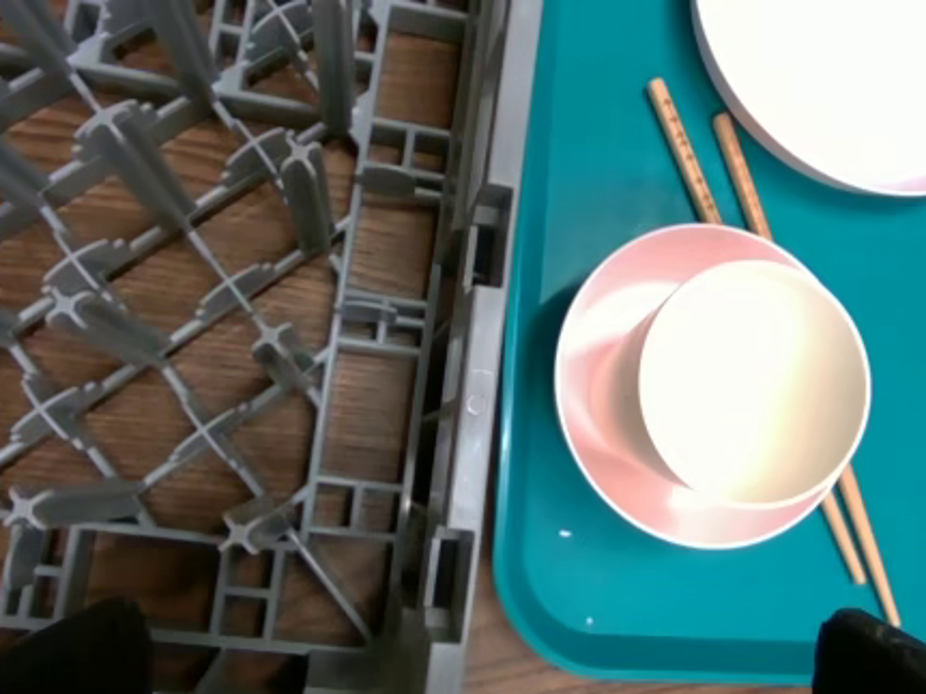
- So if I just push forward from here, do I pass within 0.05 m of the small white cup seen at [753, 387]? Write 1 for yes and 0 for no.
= 0
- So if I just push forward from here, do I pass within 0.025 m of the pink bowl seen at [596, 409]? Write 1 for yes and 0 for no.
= 0
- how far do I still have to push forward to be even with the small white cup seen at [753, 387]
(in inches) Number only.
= 5.1
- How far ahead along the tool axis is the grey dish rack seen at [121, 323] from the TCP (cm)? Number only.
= 12.3
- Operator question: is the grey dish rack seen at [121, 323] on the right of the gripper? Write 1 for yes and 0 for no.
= 0
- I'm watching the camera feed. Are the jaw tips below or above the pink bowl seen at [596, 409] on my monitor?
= below
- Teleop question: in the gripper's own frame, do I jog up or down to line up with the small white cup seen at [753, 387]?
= down
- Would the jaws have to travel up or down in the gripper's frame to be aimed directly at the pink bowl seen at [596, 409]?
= down
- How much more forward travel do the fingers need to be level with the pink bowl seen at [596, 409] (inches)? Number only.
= 5.8
